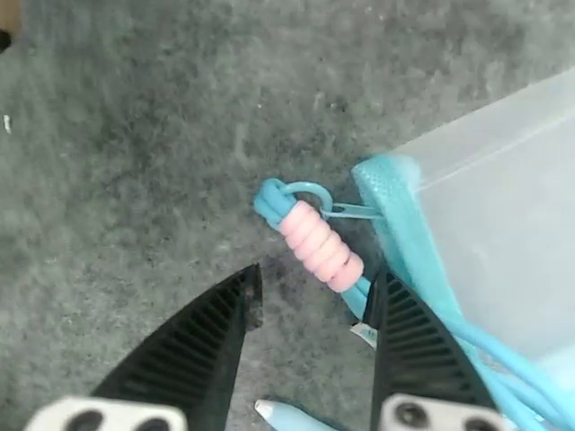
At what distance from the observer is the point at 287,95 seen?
13.1 centimetres

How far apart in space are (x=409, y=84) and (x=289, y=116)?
0.041m

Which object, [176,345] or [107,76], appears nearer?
[176,345]

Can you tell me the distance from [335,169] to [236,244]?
0.044 metres

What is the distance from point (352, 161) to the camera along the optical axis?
0.141 meters

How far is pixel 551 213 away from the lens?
15.7cm

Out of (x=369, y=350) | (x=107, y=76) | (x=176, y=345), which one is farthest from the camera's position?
(x=369, y=350)

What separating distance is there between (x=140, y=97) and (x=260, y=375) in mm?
113

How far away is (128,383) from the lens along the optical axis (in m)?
0.082

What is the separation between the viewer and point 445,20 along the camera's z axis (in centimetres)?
13.1

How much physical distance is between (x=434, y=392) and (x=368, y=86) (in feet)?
0.309

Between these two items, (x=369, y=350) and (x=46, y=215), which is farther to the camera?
(x=369, y=350)

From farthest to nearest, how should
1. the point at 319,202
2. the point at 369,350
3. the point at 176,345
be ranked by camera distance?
the point at 369,350
the point at 319,202
the point at 176,345

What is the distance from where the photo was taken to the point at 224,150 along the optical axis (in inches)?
5.28

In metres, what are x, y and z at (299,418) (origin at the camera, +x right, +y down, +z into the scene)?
(0.001, 0.084, 0.168)

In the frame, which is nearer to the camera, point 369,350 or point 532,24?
point 532,24

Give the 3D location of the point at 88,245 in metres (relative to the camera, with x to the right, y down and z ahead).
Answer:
(-0.070, 0.010, 0.137)

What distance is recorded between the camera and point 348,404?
173 mm

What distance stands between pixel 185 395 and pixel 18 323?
0.096 metres

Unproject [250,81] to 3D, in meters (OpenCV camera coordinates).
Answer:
(-0.015, -0.043, 0.129)

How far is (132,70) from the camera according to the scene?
0.405 feet

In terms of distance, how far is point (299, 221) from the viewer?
0.126 meters

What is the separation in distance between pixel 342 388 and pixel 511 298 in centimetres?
7.9
